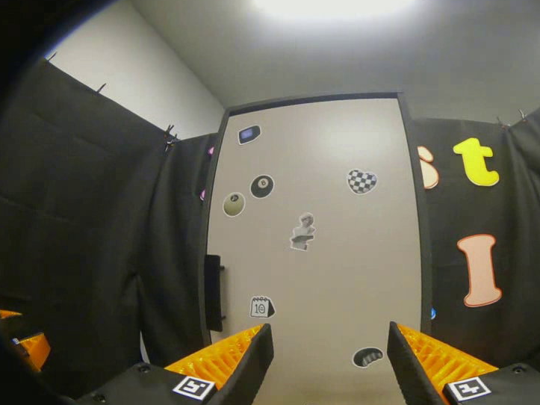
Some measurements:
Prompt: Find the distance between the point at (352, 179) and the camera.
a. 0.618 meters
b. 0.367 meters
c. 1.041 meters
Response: b. 0.367 meters

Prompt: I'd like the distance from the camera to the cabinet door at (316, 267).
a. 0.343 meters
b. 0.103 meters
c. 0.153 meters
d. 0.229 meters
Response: a. 0.343 meters

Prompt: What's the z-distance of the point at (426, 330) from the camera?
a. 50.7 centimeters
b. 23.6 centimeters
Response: b. 23.6 centimeters

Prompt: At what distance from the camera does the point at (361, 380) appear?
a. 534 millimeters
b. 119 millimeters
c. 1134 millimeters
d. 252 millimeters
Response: d. 252 millimeters

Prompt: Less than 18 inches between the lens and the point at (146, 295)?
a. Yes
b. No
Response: b. No

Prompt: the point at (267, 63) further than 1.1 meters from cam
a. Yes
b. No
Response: a. Yes

